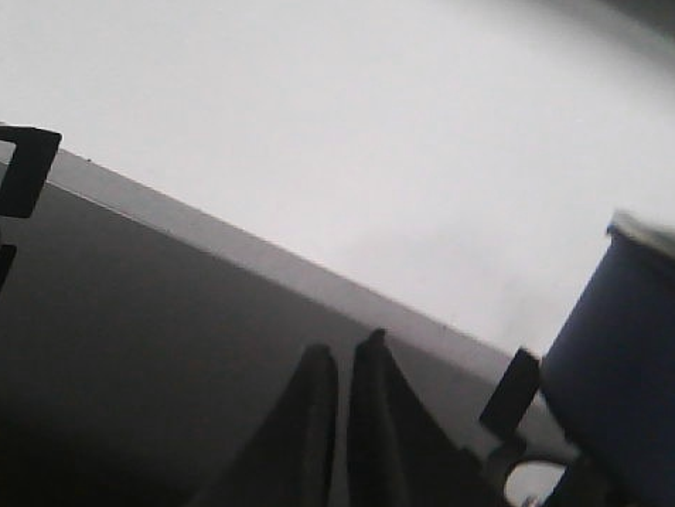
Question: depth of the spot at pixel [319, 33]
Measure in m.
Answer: 0.518 m

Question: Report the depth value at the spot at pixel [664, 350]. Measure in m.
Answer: 0.278 m

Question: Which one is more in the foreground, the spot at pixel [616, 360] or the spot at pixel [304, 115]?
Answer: The spot at pixel [616, 360]

